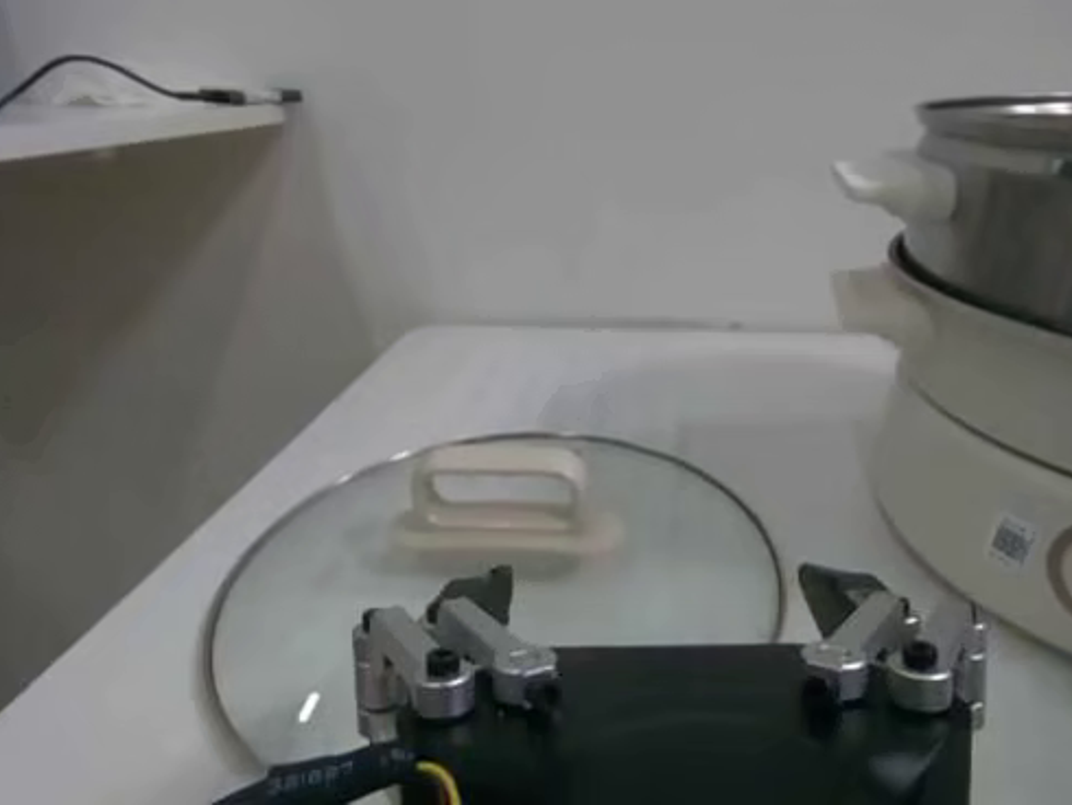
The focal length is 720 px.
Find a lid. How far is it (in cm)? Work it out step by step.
Pixel: (598, 545)
Edges: (207, 645), (745, 507)
Span in the image = √((745 − 207)² + (645 − 507)²) = 555 px
True span ≈ 28.7 cm
Distance = focal length × true span ÷ span in the image = 720 × 28.7 ÷ 555 = 37.2 cm
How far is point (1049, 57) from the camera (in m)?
0.58
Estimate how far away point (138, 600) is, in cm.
36.3
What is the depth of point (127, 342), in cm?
76.5
